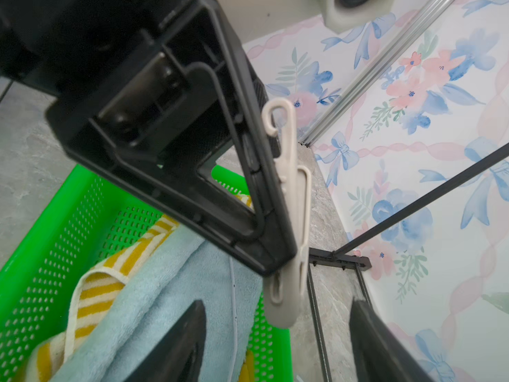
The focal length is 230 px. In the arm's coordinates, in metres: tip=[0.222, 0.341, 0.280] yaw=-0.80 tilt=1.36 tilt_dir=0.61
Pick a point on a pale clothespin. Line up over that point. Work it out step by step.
Pale clothespin: at (297, 221)
Where the gripper would land: (285, 313)
Error right in the picture ≈ -0.018 m (measured in the arm's xy plane; from this camera angle, the point appears right of the landing spot)
Error up in the picture ≈ 0.017 m
Picture right, in the arm's axes = (cos(yaw), sin(yaw)) = (cos(-0.80), sin(-0.80)) = (0.697, -0.717)
Picture up, in the arm's axes = (-sin(yaw), cos(yaw)) = (0.717, 0.697)
Move = error right × picture right + error up × picture up = -0.018 × (0.697, -0.717) + 0.017 × (0.717, 0.697) = (0.000, 0.025) m
Goal = tip + move = (0.222, 0.341) + (0.000, 0.025) = (0.222, 0.366) m
Distance to move = √(0.000² + 0.025²) = 0.025 m
Lined up before the move (within 0.02 m)? 0.025 ≥ 0.02, so no
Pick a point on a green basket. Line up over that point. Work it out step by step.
Green basket: at (56, 231)
Where the gripper would land: (285, 313)
Error right in the picture ≈ -0.117 m
Error up in the picture ≈ 0.085 m
Picture right, in the arm's axes = (cos(yaw), sin(yaw)) = (cos(-0.80), sin(-0.80)) = (0.697, -0.717)
Picture up, in the arm's axes = (-sin(yaw), cos(yaw)) = (0.717, 0.697)
Move = error right × picture right + error up × picture up = -0.117 × (0.697, -0.717) + 0.085 × (0.717, 0.697) = (-0.021, 0.143) m
Goal = tip + move = (0.222, 0.341) + (-0.021, 0.143) = (0.201, 0.484) m
Distance to move = √((-0.021)² + 0.143²) = 0.145 m
Lined up before the move (within 0.02 m)? 0.145 ≥ 0.02, so no
